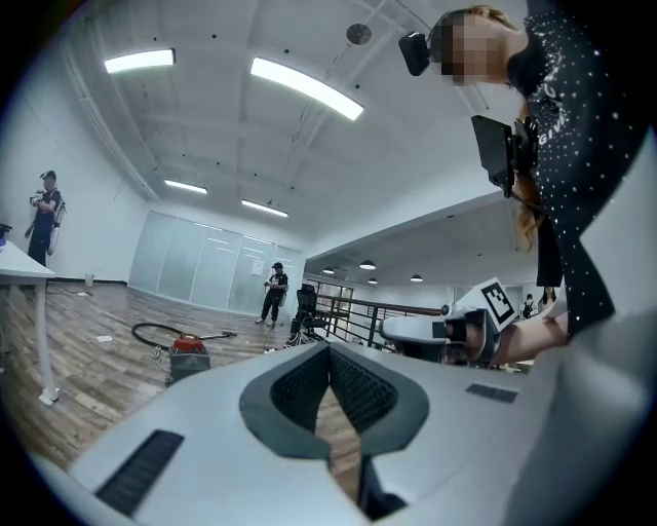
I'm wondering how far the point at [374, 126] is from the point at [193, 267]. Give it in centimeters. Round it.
594
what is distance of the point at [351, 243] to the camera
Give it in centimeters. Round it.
351
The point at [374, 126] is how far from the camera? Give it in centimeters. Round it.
225
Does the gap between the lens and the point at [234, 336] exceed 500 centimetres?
no
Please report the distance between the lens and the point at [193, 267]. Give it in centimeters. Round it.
393
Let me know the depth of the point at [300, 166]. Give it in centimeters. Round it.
352
